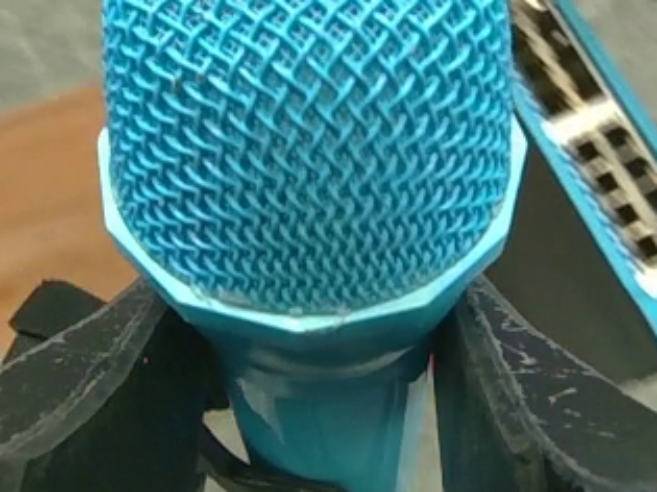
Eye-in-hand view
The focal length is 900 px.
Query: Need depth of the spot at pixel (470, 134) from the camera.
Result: About 3.6 in
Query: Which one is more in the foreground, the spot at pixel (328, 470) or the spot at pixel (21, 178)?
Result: The spot at pixel (328, 470)
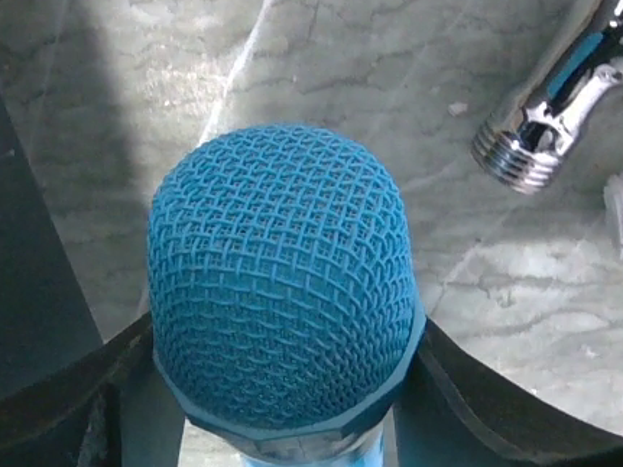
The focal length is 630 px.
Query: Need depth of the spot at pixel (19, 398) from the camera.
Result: About 3.4 in
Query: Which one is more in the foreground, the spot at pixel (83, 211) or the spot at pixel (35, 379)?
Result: The spot at pixel (35, 379)
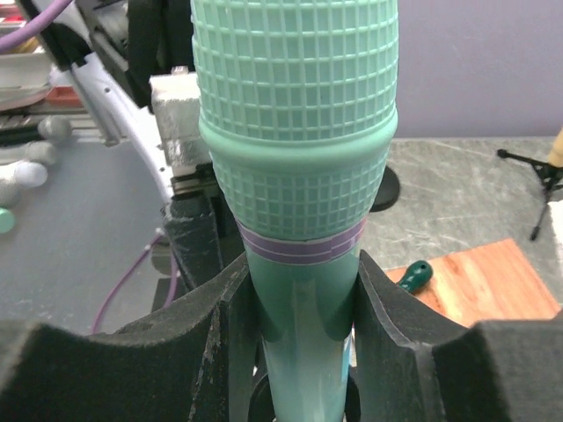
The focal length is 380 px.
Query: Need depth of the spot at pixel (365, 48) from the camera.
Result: About 2.5 in
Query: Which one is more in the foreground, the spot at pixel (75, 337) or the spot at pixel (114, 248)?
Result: The spot at pixel (75, 337)
